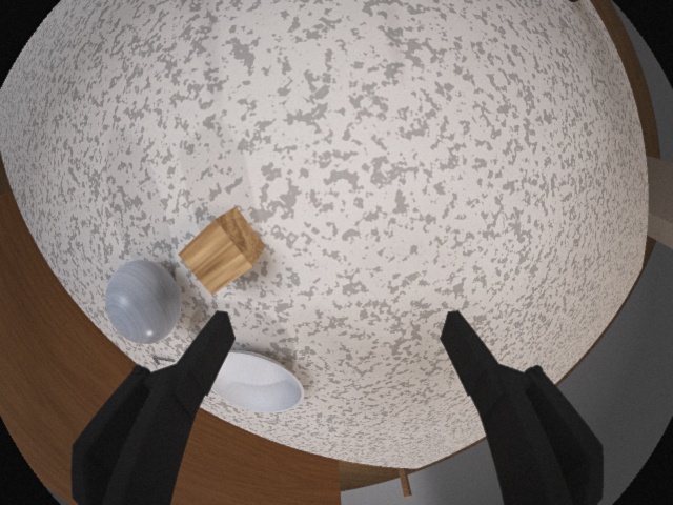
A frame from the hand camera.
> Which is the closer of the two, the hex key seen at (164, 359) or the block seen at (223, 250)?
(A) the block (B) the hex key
(A) the block
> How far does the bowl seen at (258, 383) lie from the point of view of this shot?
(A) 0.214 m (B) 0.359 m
(A) 0.214 m
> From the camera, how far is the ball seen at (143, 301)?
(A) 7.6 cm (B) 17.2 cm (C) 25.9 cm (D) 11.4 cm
(D) 11.4 cm
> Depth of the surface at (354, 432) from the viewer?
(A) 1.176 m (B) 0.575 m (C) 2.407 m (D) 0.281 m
(D) 0.281 m
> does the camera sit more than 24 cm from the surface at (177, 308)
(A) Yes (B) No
(B) No
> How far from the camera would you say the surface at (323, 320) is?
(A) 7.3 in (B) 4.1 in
(A) 7.3 in
